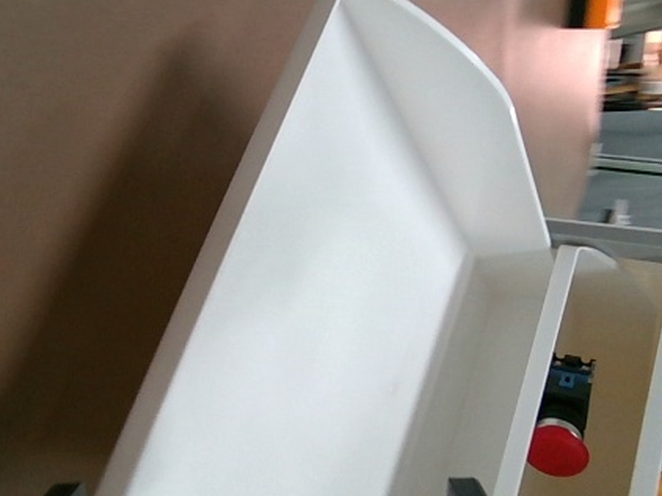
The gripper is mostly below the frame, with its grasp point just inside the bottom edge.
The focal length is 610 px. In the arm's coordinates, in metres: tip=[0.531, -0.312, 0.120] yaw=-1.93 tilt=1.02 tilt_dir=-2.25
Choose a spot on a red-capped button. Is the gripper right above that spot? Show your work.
Red-capped button: at (560, 454)
Going straight down, the gripper lands at: (154, 442)
Error right in the picture ≈ 0.216 m
Error up in the picture ≈ -0.113 m
Picture right, in the arm's axes = (cos(yaw), sin(yaw)) = (cos(-1.93), sin(-1.93)) = (-0.352, -0.936)
Picture up, in the arm's axes = (-sin(yaw), cos(yaw)) = (0.936, -0.352)
Move = error right * picture right + error up * picture up = 0.216 * (-0.352, -0.936) + (-0.113) * (0.936, -0.352) = (-0.182, -0.162) m
Target = tip + move = (0.531, -0.312) + (-0.182, -0.162) = (0.349, -0.474) m
Length of the move = sqrt((-0.182)^2 + (-0.162)^2) = 0.244 m
Lined up (within 0.02 m)? 0.244 >= 0.02, so no
